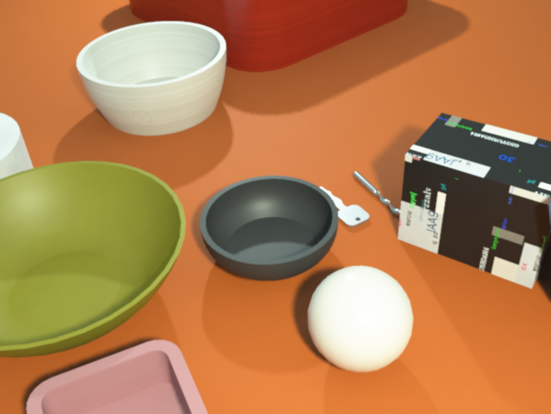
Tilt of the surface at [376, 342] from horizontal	67°
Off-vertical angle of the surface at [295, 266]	6°
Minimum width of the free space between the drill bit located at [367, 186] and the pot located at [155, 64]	14.9 cm
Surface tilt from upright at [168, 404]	90°
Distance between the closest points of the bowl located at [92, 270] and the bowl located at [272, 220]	1.4 cm
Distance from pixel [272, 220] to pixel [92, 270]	12.7 cm
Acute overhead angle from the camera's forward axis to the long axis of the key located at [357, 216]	29°
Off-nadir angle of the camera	51°
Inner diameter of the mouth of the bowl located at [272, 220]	8.3 cm
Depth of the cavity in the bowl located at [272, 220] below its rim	2.5 cm
